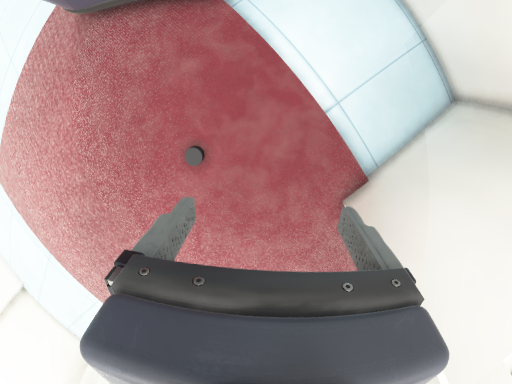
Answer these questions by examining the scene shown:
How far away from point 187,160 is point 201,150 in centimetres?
3.5

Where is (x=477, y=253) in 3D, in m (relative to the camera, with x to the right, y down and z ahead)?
(0.274, 0.076, 0.166)

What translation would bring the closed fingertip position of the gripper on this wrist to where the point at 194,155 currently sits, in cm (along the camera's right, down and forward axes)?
(-13.1, -8.9, 25.7)

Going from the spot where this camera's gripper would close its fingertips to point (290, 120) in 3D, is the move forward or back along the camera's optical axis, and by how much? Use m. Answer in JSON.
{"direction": "forward", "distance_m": 0.246}

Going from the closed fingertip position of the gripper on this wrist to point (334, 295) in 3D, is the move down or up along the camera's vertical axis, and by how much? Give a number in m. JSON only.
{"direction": "down", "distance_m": 0.017}

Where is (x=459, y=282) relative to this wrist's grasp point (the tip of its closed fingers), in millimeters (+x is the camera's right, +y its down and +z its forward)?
(232, 91, 2)

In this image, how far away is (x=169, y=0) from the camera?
305 mm

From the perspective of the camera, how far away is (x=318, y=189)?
465mm

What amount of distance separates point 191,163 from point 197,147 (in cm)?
3.4

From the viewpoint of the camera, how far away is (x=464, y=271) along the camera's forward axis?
0.168 m

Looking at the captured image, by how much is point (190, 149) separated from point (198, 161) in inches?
1.14

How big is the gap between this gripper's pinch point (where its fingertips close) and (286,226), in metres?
0.351

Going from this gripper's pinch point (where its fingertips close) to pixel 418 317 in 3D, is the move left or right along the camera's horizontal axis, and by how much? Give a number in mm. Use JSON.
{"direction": "right", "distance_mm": 43}

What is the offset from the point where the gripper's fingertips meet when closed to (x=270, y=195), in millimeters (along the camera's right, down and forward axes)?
(22, -9, 310)

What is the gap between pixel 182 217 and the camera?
0.135 m

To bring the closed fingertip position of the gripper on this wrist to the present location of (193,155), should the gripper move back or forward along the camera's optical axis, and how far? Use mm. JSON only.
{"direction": "forward", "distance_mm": 257}

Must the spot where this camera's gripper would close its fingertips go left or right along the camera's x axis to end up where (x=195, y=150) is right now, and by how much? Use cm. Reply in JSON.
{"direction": "left", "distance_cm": 12.8}

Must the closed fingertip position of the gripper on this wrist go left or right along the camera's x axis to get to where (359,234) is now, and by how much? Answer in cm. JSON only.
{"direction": "right", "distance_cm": 5.4}

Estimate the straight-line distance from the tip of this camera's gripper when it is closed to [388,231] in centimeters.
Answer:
26.4

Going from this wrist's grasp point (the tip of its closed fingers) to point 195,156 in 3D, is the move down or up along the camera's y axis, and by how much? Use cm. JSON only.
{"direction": "up", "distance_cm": 8.7}
